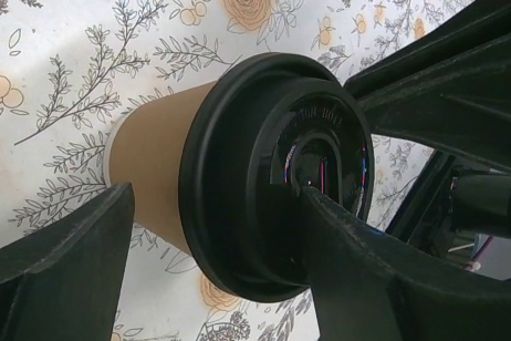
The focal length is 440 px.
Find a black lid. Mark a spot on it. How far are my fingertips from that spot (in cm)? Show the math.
Where the fingertips would meet: at (214, 196), depth: about 14.9 cm
Black lid: at (277, 127), depth: about 13.5 cm
Ahead = object depth - fingertip depth = 13.5 - 14.9 = -1.4 cm
Right of the fingertips: about 2.0 cm
Down from the fingertips: about -2.3 cm
Distance = sqrt(ahead^2 + right^2 + down^2) = sqrt((-1.4)^2 + 2.0^2 + (-2.3)^2) = 3.4 cm
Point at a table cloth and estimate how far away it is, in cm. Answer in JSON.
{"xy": [70, 0], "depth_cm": 19.8}
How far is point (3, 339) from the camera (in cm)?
6.1
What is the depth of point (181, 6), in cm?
23.5
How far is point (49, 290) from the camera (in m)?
0.078
